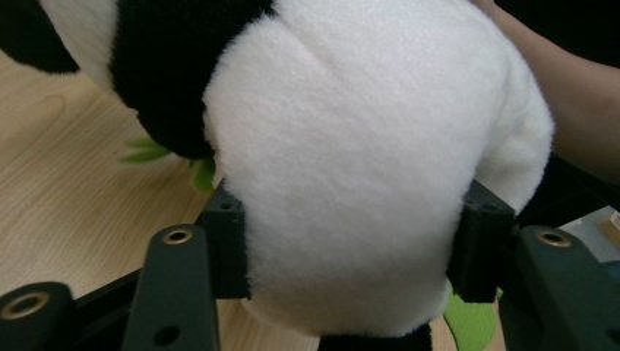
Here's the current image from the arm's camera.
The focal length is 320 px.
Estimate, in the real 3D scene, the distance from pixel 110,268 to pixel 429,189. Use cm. 15.2 cm
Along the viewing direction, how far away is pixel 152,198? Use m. 0.181 m
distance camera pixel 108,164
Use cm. 18.1 cm
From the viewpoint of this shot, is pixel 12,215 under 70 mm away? No
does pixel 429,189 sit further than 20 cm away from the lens No
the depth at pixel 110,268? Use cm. 15.2 cm
